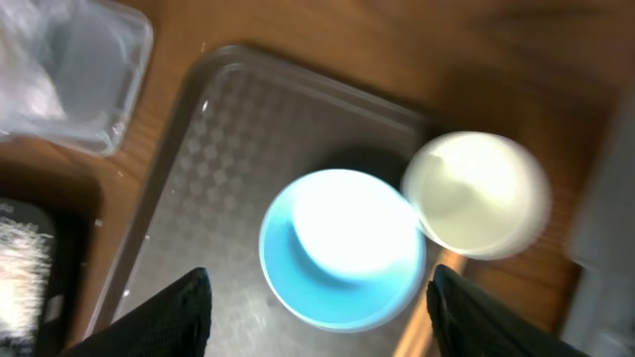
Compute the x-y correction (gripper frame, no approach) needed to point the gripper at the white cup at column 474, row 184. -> right by 105 mm; down by 21 mm
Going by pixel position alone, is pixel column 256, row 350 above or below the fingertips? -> below
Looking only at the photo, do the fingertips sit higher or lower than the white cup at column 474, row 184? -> lower
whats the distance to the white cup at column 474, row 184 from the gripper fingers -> 159 mm
